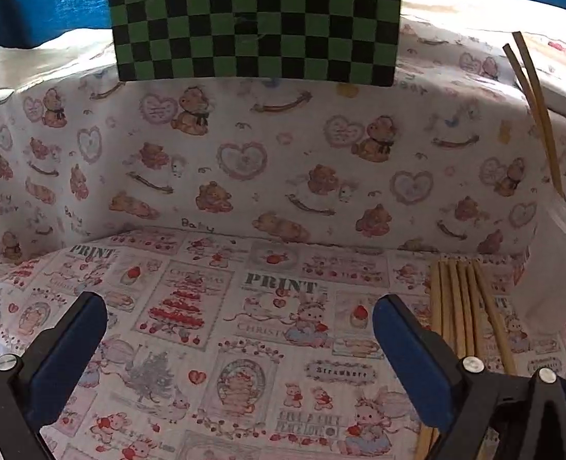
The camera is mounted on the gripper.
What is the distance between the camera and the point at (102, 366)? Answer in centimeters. Looks like 17 cm.
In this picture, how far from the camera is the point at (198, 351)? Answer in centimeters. I'd estimate 19 cm.
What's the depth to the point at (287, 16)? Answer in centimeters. About 14 cm from the camera.
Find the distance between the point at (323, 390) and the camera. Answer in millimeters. Approximately 173 mm.
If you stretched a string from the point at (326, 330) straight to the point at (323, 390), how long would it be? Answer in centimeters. Close to 4 cm.
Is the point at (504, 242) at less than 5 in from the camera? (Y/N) N
